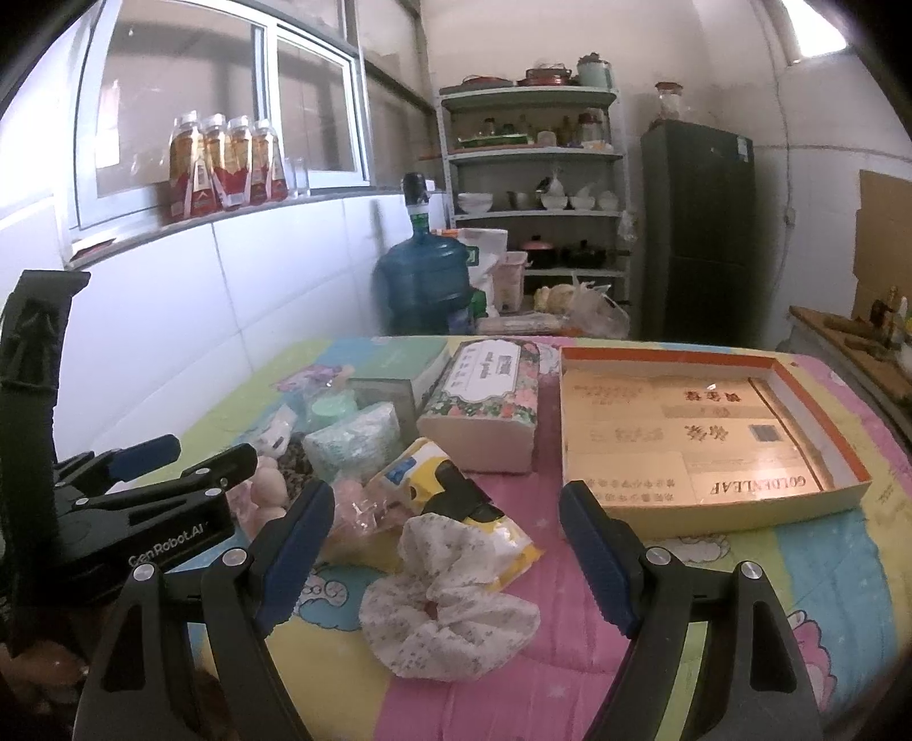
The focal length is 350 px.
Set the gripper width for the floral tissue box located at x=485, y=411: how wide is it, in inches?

3.2 in

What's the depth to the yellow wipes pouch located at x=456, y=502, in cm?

19.0 cm

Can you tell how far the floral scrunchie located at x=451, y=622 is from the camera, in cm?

13.3 cm

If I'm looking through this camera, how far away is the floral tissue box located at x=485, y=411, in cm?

24.1 cm

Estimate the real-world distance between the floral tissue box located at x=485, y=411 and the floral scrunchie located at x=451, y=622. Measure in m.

0.143 m

